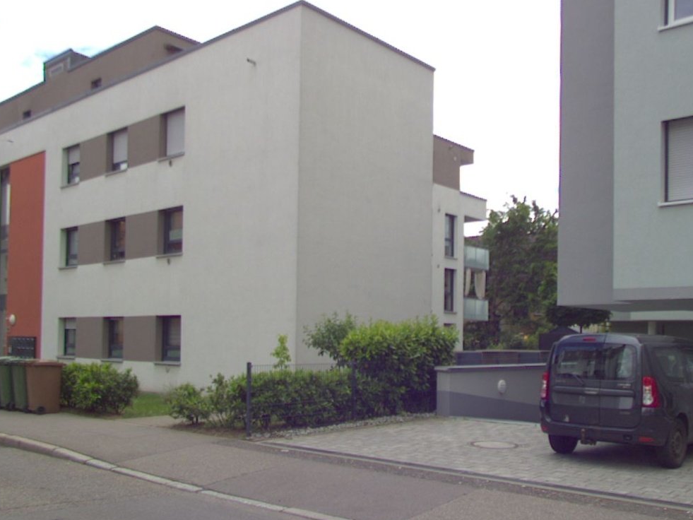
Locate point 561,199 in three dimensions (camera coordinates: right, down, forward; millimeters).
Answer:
(4123, -1114, 13499)

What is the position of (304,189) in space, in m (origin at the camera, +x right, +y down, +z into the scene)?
(-1.00, -1.62, 17.07)

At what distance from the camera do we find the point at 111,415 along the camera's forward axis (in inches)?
536

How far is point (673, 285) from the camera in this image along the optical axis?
10.9m

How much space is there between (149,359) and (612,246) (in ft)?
44.6

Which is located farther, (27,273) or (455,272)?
(455,272)

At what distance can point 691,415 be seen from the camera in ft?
28.2

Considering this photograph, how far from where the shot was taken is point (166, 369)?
19973mm

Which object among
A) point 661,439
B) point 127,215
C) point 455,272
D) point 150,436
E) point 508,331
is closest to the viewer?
point 661,439

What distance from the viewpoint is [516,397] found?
50.8 feet

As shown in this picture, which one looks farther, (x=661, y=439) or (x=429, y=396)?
(x=429, y=396)

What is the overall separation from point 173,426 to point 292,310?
5.02 meters

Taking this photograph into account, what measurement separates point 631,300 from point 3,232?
84.1 ft

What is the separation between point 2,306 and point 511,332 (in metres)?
26.7

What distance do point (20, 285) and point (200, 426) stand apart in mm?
18227

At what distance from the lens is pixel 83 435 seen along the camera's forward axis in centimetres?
1098

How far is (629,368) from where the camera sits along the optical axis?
8407 millimetres

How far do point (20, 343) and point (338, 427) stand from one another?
18.9 m

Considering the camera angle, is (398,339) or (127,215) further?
(127,215)

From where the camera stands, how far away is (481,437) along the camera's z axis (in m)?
10.9

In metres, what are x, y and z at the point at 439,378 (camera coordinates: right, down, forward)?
(1.83, 2.28, 13.73)

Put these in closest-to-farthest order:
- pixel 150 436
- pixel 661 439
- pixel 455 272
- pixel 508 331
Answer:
pixel 661 439
pixel 150 436
pixel 455 272
pixel 508 331

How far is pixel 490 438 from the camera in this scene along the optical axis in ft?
35.6
